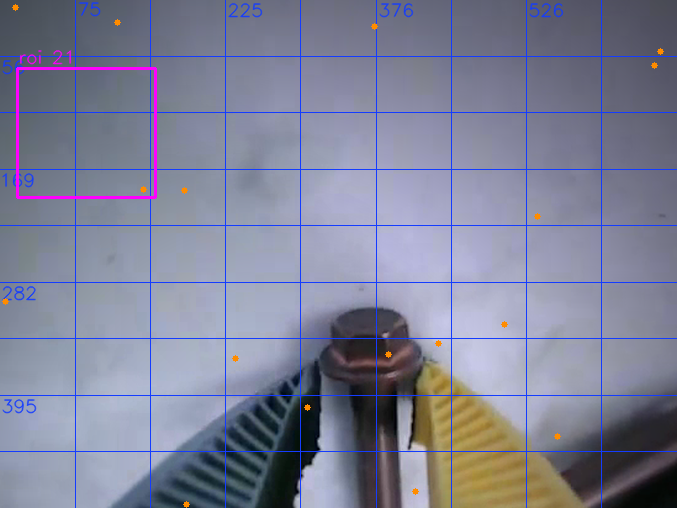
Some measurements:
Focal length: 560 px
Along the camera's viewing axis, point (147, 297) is 12.1 centimetres out.
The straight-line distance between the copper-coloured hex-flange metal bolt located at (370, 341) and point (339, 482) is 4.5 centimetres.
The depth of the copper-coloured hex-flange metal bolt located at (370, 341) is 11.0 centimetres.
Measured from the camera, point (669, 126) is 11.6 centimetres away.
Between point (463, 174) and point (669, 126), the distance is 4.5 centimetres.
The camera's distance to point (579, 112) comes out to 11.4 centimetres.
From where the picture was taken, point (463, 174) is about 11.7 centimetres away.
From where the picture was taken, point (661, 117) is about 11.5 centimetres away.
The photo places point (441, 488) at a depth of 8.5 centimetres.
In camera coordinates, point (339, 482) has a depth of 13.4 centimetres.
